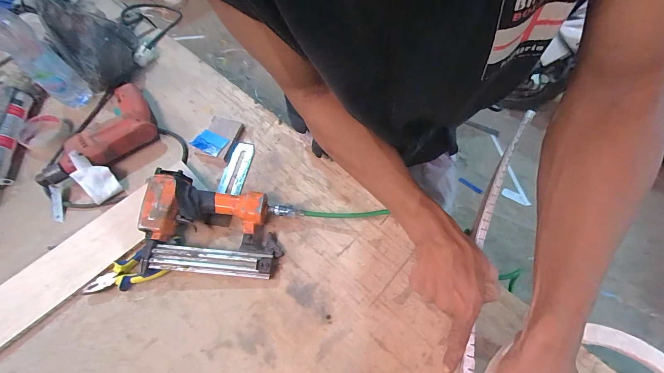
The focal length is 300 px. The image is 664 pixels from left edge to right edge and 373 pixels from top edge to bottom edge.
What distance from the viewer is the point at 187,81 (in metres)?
0.685

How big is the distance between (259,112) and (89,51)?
347 mm

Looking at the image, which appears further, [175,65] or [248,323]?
[175,65]

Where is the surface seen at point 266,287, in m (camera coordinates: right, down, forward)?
(-0.105, 0.161, 0.479)

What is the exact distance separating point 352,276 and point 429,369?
0.166 metres

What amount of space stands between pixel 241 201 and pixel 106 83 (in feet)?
1.393

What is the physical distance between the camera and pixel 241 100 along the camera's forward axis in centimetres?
65.6

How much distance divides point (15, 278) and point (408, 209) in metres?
0.597

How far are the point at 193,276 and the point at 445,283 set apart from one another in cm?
38.7

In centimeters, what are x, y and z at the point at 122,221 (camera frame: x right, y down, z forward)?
(-36.5, 6.2, 52.1)

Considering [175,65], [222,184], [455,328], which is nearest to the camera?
[455,328]

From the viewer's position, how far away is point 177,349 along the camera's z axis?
1.451 ft

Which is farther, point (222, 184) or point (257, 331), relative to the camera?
point (222, 184)

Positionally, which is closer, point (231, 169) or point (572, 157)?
point (572, 157)

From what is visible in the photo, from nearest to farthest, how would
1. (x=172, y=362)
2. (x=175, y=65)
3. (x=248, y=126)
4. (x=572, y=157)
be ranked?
(x=572, y=157), (x=172, y=362), (x=248, y=126), (x=175, y=65)

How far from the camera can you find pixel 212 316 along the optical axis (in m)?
0.465

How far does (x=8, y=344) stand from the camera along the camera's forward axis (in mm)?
440

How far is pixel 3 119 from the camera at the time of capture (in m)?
0.572

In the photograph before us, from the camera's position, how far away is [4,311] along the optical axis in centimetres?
44.8

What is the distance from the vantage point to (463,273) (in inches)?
13.70

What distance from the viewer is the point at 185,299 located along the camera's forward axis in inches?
18.78

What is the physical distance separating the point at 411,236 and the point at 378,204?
17.2 centimetres

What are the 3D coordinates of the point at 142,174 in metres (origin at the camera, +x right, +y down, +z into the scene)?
(-0.363, -0.023, 0.575)
